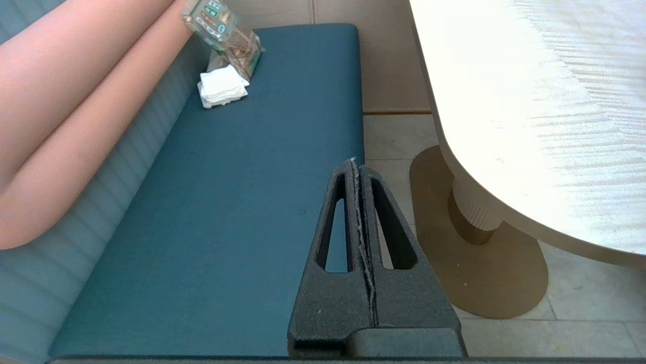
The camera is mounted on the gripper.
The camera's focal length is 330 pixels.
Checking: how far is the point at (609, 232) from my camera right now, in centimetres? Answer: 27.1 cm
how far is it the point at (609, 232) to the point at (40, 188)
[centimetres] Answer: 66.7 cm
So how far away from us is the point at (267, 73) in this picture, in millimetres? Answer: 936 mm
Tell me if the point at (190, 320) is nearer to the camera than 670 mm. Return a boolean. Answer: true
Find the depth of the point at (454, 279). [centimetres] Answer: 96.7 cm
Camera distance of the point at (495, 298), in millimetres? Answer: 916 mm
